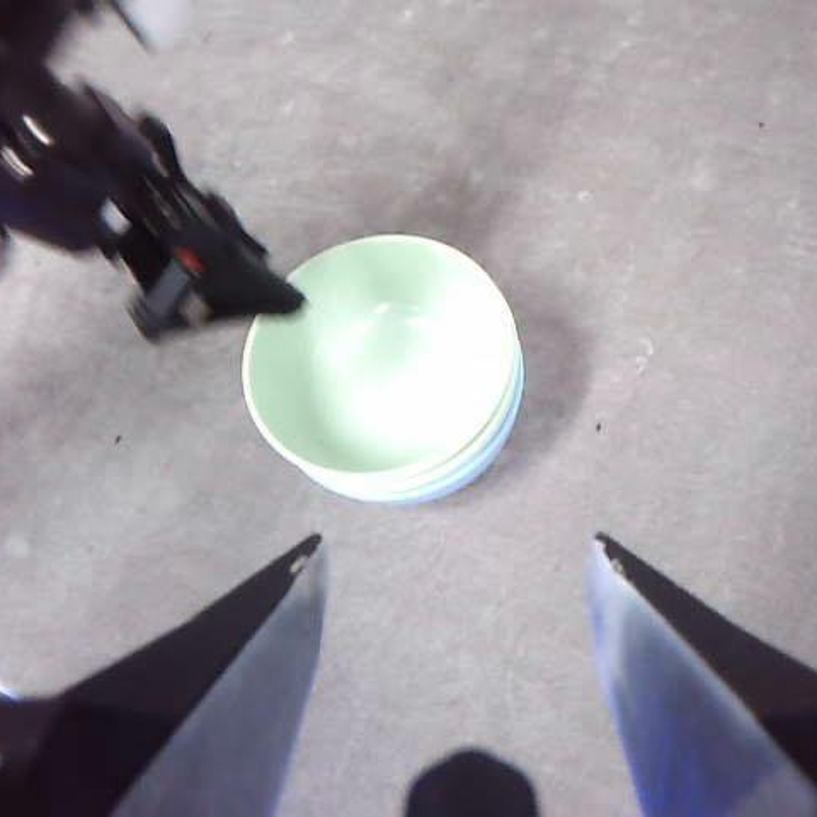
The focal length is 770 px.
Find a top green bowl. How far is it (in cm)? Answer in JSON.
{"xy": [371, 383], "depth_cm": 44.4}
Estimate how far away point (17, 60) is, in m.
0.287
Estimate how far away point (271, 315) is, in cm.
38.5
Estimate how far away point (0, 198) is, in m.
0.303
